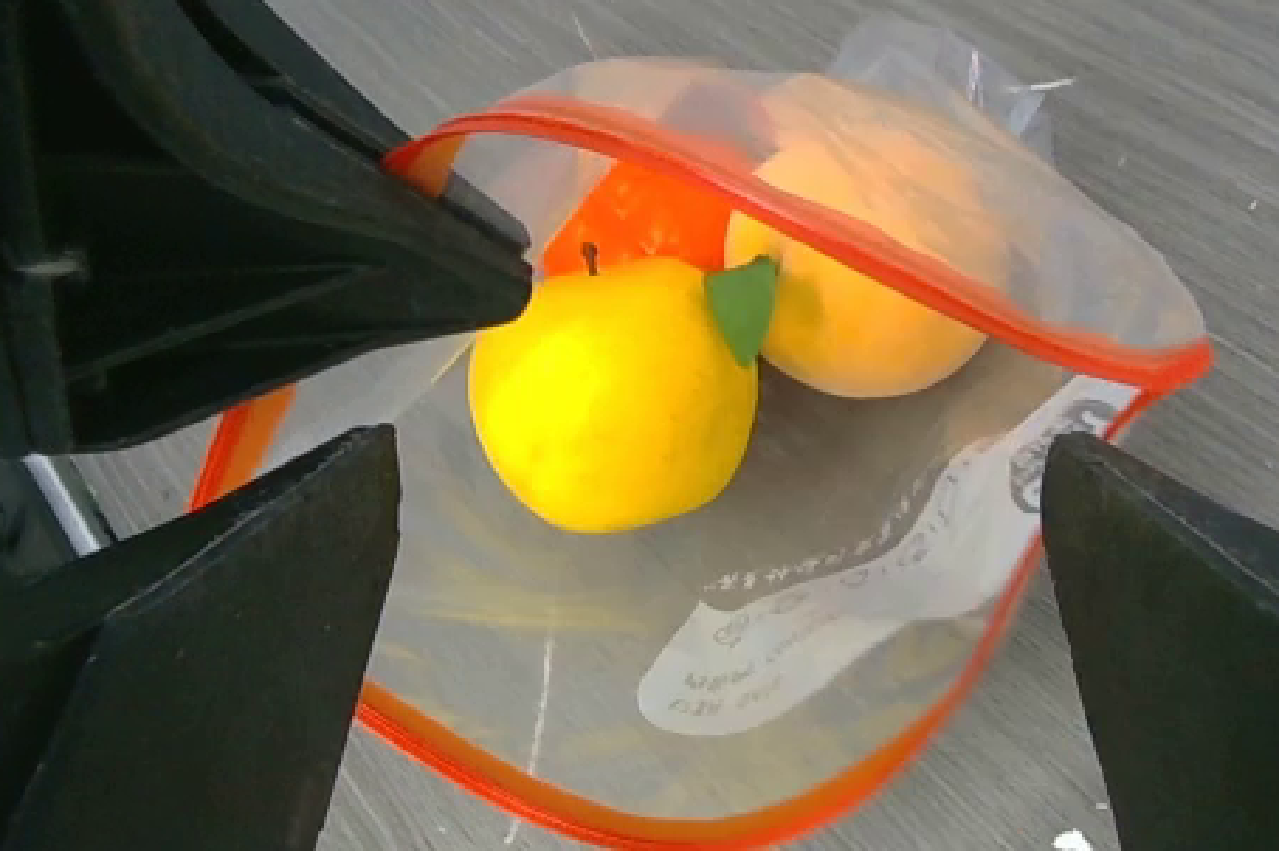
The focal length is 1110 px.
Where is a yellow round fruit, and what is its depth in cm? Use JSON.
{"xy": [612, 401], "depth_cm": 27.8}
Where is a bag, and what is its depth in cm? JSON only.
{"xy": [629, 725], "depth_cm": 35.6}
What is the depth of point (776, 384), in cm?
37.8
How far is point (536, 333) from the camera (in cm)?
28.4
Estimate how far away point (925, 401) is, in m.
0.36
